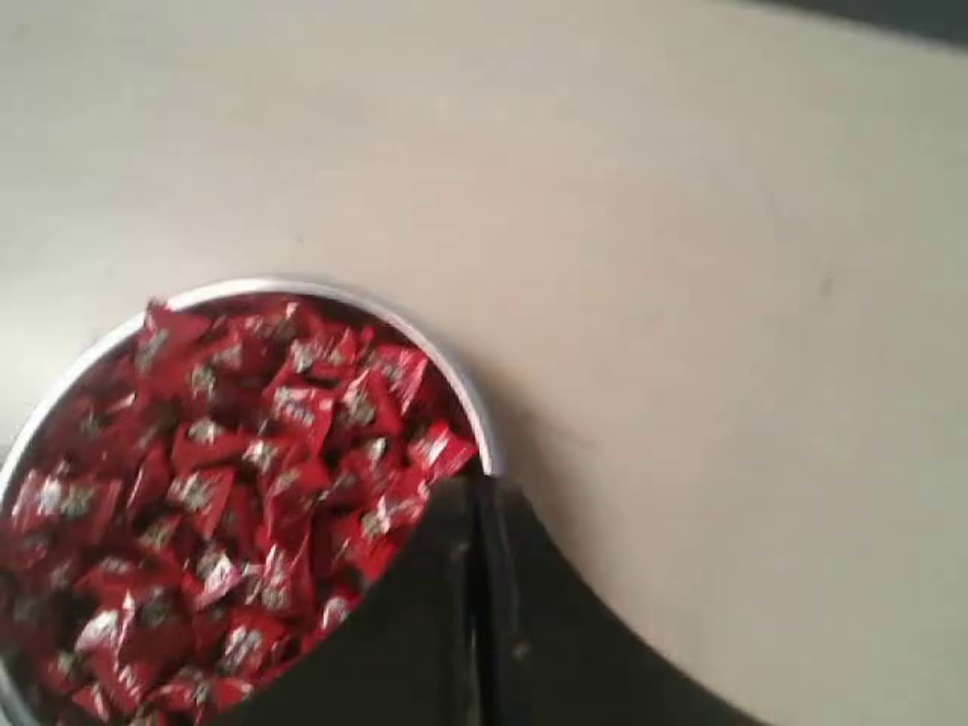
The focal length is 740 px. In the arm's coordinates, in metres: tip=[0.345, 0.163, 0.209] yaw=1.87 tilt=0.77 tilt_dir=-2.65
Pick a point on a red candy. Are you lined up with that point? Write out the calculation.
Red candy: at (239, 468)
Spot straight below the gripper: (557, 603)
Error right in the image ≈ -0.138 m
Error up in the image ≈ 0.054 m
Image right, in the arm's axes = (cos(yaw), sin(yaw)) = (cos(1.87), sin(1.87)) = (-0.295, 0.956)
Image up, in the arm's axes = (-sin(yaw), cos(yaw)) = (-0.956, -0.295)
Move = error right * image right + error up * image up = -0.138 * (-0.295, 0.956) + 0.054 * (-0.956, -0.295) = (-0.011, -0.148) m
Target = tip + move = (0.345, 0.163) + (-0.011, -0.148) = (0.334, 0.015) m
Length of the move = sqrt((-0.011)^2 + (-0.148)^2) = 0.148 m
Lined up (within 0.02 m)? 0.148 >= 0.02, so no
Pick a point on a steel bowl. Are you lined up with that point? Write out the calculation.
Steel bowl: at (351, 298)
Spot straight below the gripper: (557, 603)
Error right in the image ≈ -0.092 m
Error up in the image ≈ 0.132 m
Image right, in the arm's axes = (cos(yaw), sin(yaw)) = (cos(1.87), sin(1.87)) = (-0.295, 0.956)
Image up, in the arm's axes = (-sin(yaw), cos(yaw)) = (-0.956, -0.295)
Move = error right * image right + error up * image up = -0.092 * (-0.295, 0.956) + 0.132 * (-0.956, -0.295) = (-0.099, -0.127) m
Target = tip + move = (0.345, 0.163) + (-0.099, -0.127) = (0.246, 0.036) m
Length of the move = sqrt((-0.099)^2 + (-0.127)^2) = 0.161 m
Lined up (within 0.02 m)? 0.161 >= 0.02, so no
